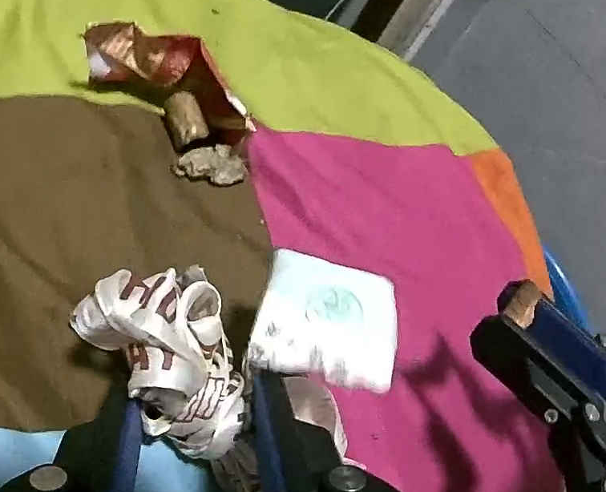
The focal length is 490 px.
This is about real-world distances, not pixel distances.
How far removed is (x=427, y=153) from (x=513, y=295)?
13.8cm

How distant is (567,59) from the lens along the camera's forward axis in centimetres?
76.1

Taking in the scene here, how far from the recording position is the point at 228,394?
106 mm

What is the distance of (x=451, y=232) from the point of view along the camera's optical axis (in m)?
0.261

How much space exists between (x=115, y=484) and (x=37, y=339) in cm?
6.8

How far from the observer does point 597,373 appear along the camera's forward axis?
158 millimetres

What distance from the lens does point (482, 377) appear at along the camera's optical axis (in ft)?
0.716

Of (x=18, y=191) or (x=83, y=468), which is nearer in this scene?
(x=83, y=468)

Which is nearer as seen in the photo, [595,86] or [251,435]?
[251,435]

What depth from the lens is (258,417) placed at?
99 mm

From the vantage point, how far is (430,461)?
0.173 metres

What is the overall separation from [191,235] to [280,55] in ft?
0.536

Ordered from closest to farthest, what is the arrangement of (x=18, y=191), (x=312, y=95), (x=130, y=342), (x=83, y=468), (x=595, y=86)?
(x=83, y=468)
(x=130, y=342)
(x=18, y=191)
(x=312, y=95)
(x=595, y=86)

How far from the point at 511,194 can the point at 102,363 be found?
26.7 cm

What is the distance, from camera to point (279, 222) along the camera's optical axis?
20.4 centimetres

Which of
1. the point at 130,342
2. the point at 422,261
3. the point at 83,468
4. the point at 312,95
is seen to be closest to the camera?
the point at 83,468

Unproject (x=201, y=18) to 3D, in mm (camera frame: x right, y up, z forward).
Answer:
(-57, 142, 278)

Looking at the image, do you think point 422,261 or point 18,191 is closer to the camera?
point 18,191

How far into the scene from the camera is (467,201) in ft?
0.924

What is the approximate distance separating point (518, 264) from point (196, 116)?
0.198 m

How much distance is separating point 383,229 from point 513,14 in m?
0.855

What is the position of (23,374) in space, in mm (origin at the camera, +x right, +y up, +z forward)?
(-74, -35, 113)

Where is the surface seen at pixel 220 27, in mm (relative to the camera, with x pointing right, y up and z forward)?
(-46, 136, 282)
